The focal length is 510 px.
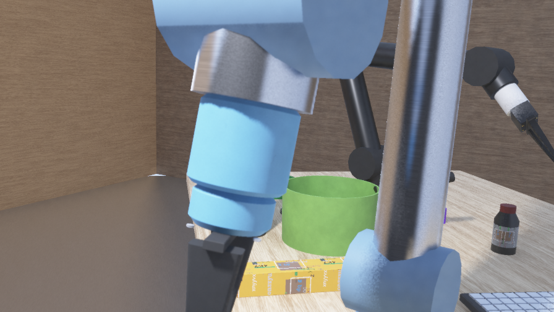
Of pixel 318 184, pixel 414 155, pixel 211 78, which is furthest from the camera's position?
pixel 318 184

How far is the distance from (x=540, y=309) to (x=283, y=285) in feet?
1.242

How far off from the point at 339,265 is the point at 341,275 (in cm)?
21.5

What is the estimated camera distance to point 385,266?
58.2cm

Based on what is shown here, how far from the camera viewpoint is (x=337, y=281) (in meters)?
0.810

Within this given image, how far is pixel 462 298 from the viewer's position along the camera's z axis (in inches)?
30.86

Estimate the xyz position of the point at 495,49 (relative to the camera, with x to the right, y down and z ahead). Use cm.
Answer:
(49.7, -24.1, 115.1)

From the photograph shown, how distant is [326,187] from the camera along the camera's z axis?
3.739 ft

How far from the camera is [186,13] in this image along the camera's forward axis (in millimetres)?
304

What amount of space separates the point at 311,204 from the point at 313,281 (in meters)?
0.188

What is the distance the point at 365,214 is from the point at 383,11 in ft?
2.232

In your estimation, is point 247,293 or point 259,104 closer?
point 259,104

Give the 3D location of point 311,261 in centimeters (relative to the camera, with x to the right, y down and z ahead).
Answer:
(5.7, 17.3, 83.3)

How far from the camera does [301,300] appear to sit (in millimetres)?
777

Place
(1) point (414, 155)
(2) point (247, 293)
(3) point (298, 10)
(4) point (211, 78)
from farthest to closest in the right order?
(2) point (247, 293), (1) point (414, 155), (4) point (211, 78), (3) point (298, 10)

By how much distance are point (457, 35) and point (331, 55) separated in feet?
1.083

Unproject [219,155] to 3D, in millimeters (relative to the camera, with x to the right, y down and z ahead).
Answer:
(-34, -1, 299)

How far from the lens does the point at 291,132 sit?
0.312m

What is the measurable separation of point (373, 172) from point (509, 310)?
2.115ft

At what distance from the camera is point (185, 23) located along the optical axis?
1.010 ft

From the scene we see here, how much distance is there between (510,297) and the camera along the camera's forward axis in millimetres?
776

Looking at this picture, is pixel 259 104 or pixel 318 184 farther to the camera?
pixel 318 184
